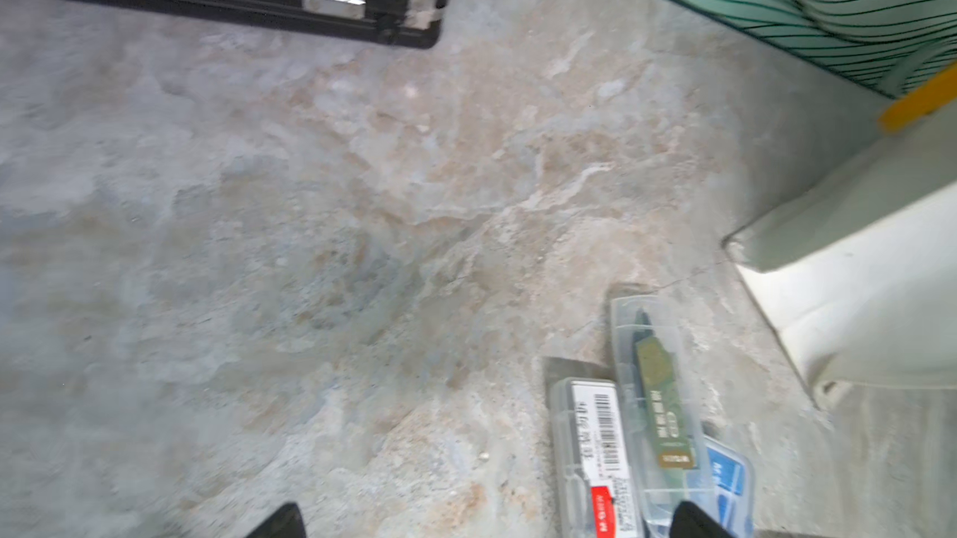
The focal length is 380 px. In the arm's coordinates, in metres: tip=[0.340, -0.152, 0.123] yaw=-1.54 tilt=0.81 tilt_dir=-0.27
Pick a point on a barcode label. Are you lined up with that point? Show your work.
Barcode label: pixel (600, 435)
Going straight down, the gripper lands at: (422, 467)
Error right in the image ≈ 0.097 m
Error up in the image ≈ 0.014 m
Image right, in the arm's axes = (cos(yaw), sin(yaw)) = (cos(-1.54), sin(-1.54)) = (0.031, -1.000)
Image up, in the arm's axes = (-sin(yaw), cos(yaw)) = (1.000, 0.031)
Move = error right * image right + error up * image up = 0.097 * (0.031, -1.000) + 0.014 * (1.000, 0.031) = (0.017, -0.097) m
New position = tip + move = (0.340, -0.152) + (0.017, -0.097) = (0.357, -0.249) m
Length of the move = sqrt(0.017^2 + (-0.097)^2) = 0.098 m
Lined up (within 0.02 m)? 0.098 >= 0.02, so no
